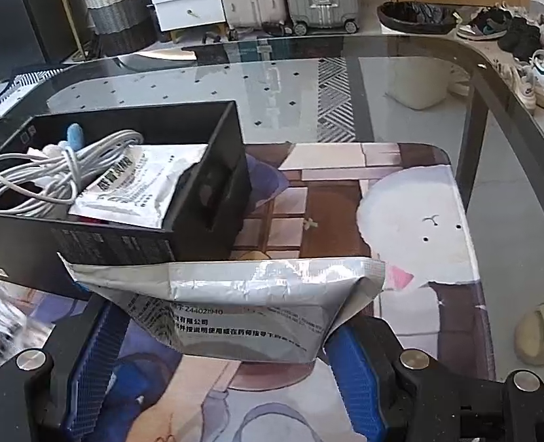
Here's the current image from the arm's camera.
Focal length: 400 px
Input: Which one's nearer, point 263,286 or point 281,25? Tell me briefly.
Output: Of point 263,286 and point 281,25, nearest the camera position is point 263,286.
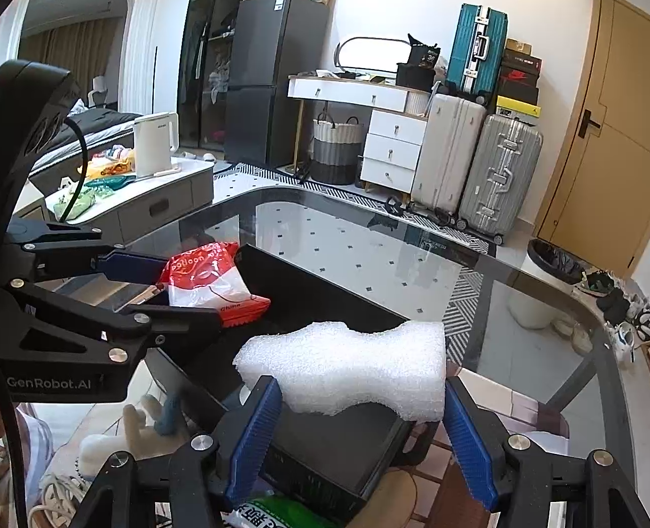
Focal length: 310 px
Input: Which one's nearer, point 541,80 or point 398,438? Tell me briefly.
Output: Of point 541,80 and point 398,438, nearest the camera position is point 398,438.
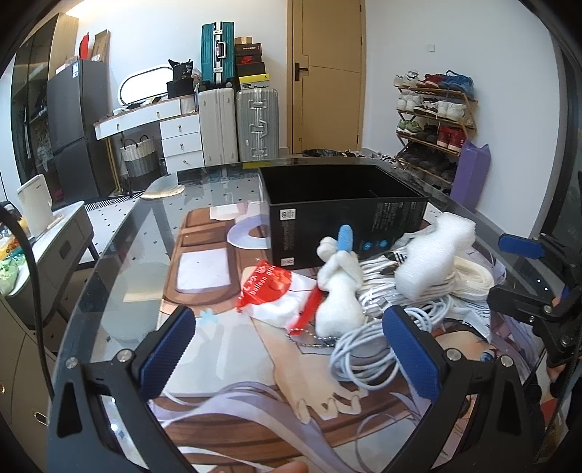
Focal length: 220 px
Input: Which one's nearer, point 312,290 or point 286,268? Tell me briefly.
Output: Of point 312,290 and point 286,268, nearest the camera position is point 312,290.
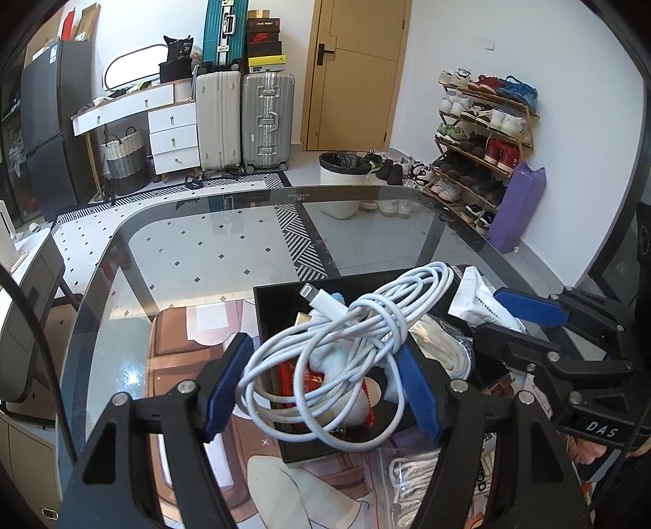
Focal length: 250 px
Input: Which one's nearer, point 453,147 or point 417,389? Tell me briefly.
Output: Of point 453,147 and point 417,389, nearest the camera position is point 417,389.
